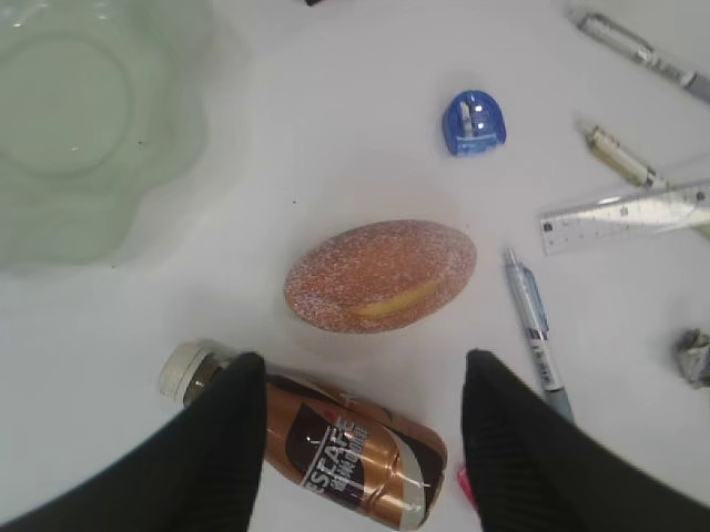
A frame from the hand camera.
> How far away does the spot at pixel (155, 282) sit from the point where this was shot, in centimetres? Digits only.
34.8
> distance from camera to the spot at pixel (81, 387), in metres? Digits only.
0.342
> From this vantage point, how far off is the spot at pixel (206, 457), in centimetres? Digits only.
7.9
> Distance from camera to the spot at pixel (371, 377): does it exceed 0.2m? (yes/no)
yes
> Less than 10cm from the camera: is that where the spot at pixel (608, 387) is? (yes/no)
no
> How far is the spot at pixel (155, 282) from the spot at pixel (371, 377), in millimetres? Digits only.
150
